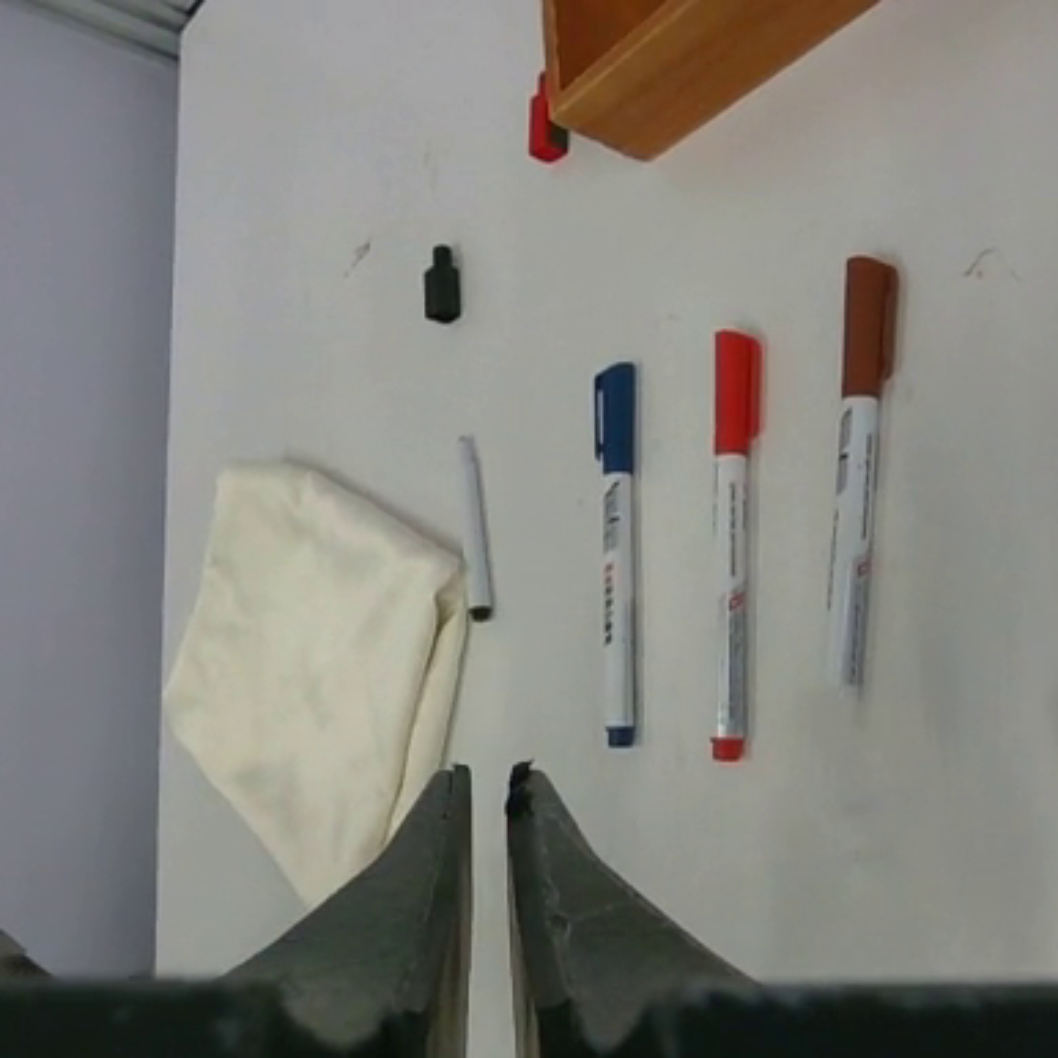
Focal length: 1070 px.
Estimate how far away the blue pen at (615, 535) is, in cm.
38.8
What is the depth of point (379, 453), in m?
0.532
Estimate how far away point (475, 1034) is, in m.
0.452
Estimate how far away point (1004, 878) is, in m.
0.277
